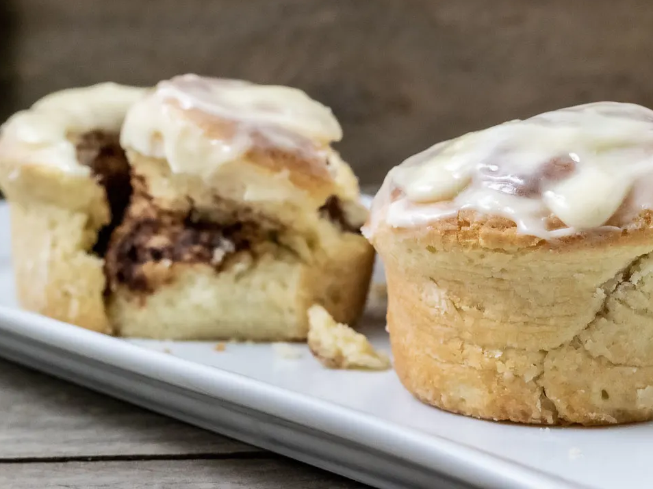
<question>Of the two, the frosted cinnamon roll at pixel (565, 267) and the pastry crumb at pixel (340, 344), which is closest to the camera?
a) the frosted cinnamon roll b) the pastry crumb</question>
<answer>a)</answer>
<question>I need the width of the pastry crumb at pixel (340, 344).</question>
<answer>10 mm.</answer>
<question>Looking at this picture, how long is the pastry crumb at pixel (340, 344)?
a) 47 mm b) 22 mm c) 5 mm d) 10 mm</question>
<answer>b)</answer>
